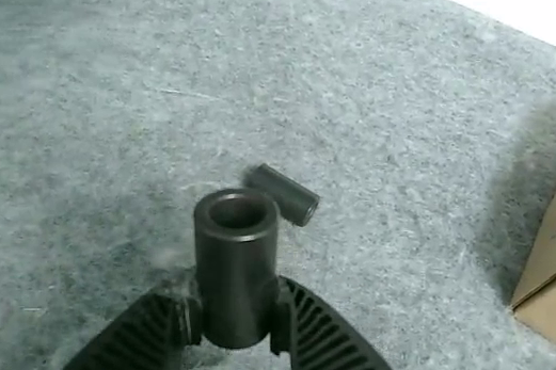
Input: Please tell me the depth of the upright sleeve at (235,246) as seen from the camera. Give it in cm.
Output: I'd say 9.4 centimetres.
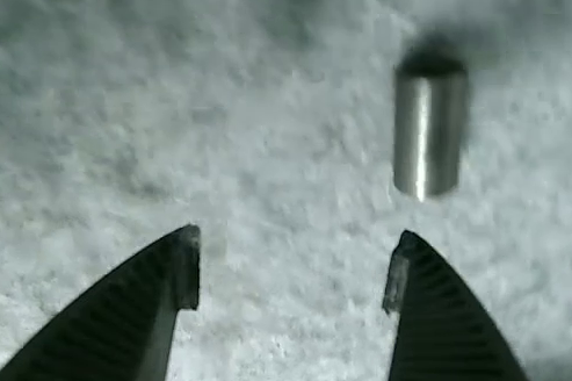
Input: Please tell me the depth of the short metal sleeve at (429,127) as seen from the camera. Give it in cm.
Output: I'd say 13.4 centimetres.
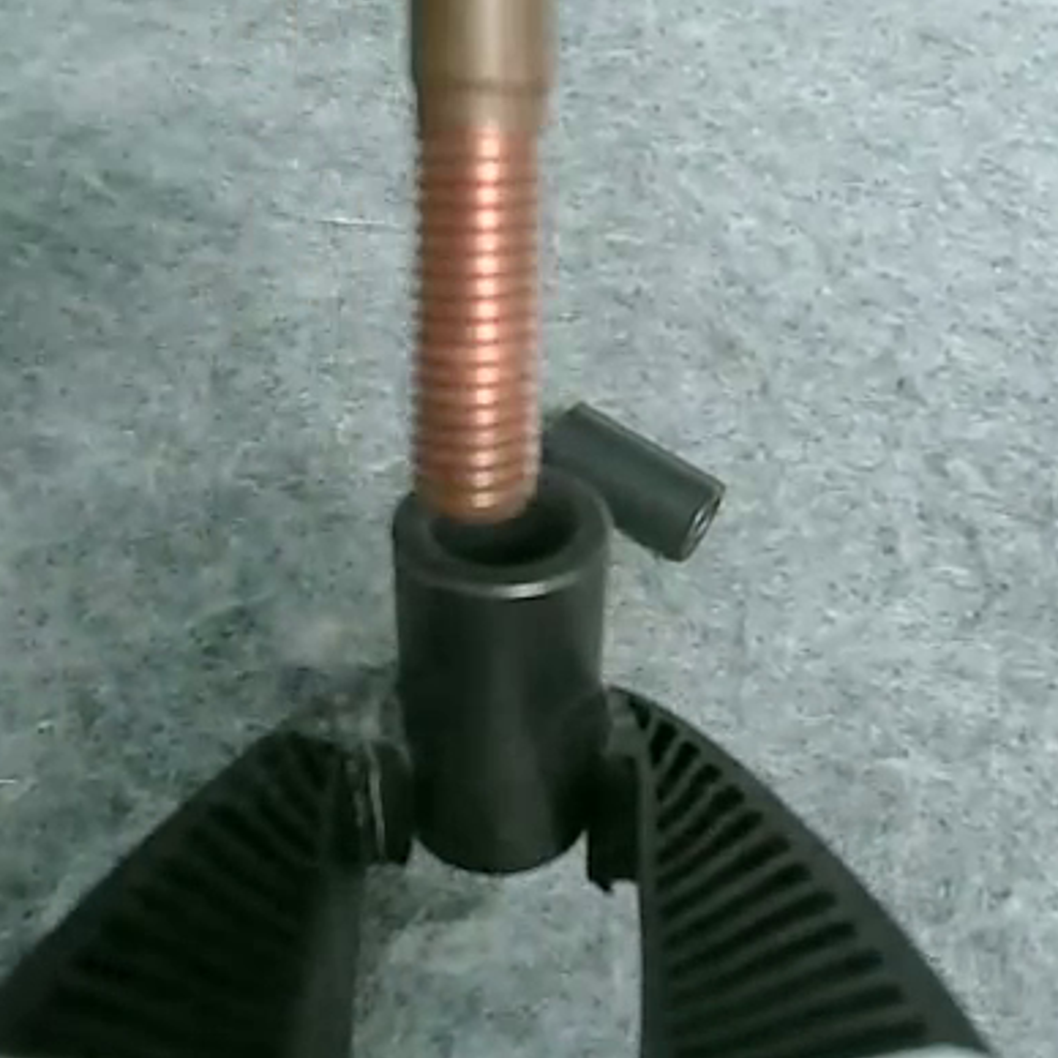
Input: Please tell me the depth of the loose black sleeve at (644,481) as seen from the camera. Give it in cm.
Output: I'd say 23.5 centimetres.
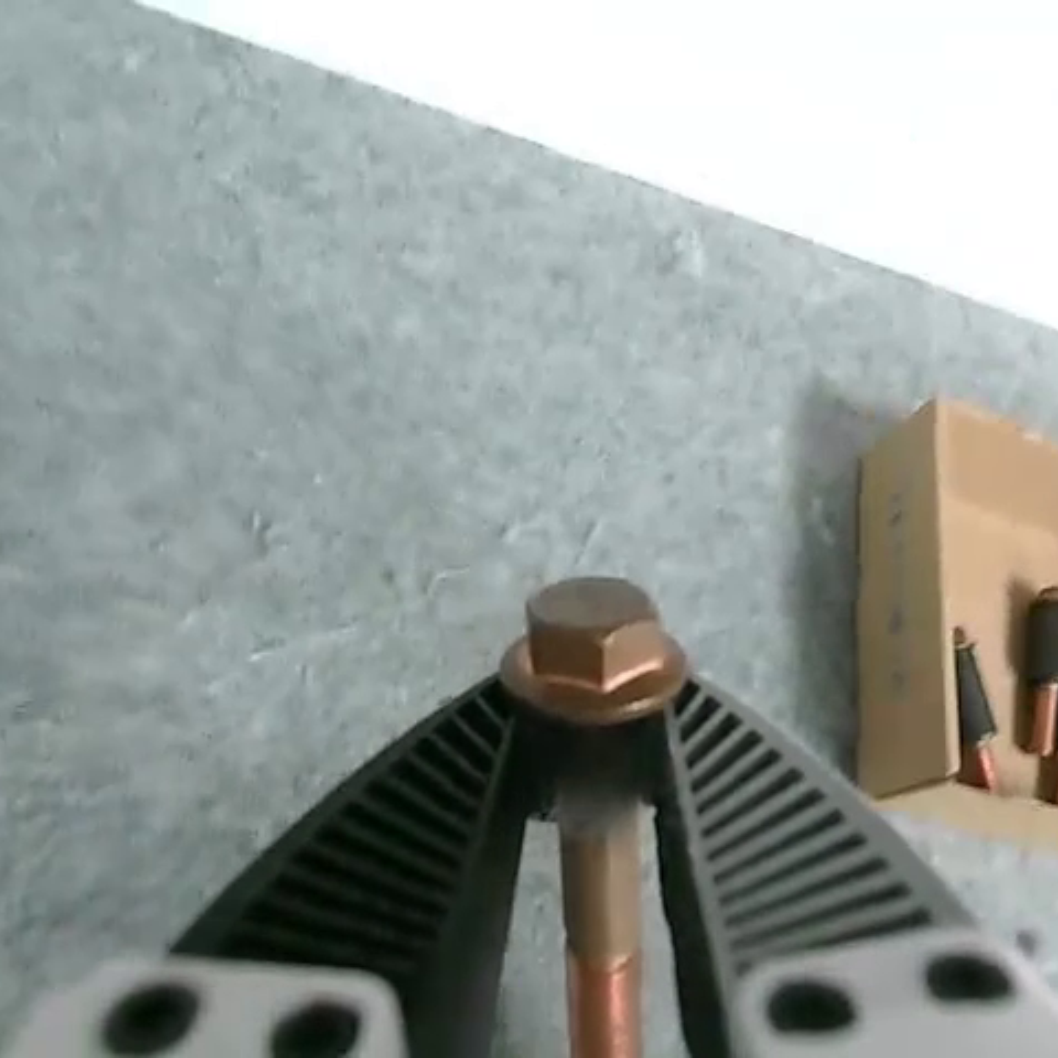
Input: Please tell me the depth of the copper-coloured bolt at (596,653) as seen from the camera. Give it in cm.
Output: I'd say 11.4 centimetres.
